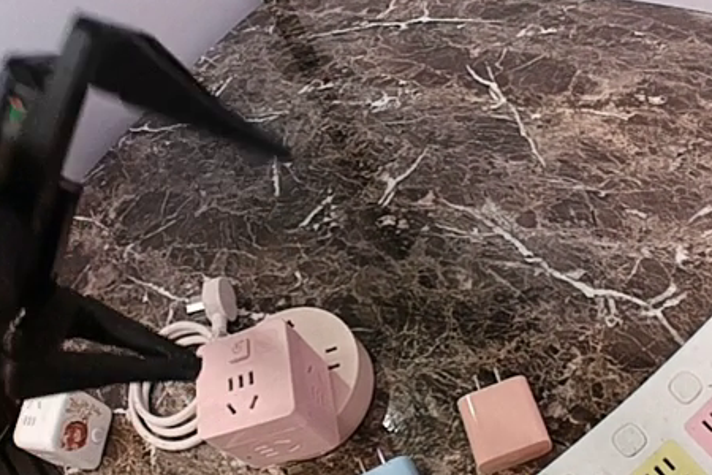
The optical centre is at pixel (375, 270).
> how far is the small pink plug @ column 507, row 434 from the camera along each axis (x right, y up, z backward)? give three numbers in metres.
0.071, -0.087, -0.275
